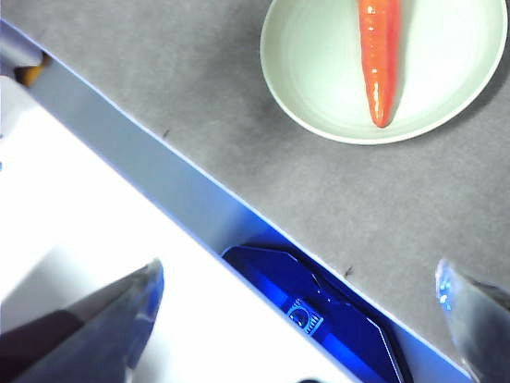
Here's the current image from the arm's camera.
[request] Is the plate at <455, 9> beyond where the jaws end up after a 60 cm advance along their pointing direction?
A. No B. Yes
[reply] A
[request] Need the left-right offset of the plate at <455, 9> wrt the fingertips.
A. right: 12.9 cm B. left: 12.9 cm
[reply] A
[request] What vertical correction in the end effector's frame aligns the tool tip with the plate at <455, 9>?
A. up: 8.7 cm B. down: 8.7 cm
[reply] A
